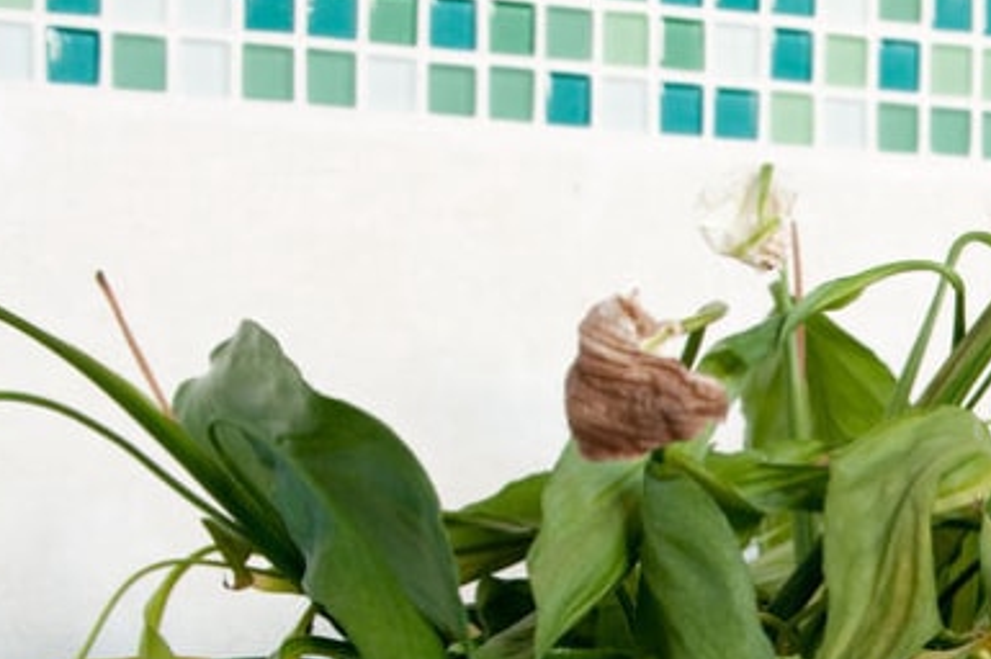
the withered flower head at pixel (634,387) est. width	28 millimetres.
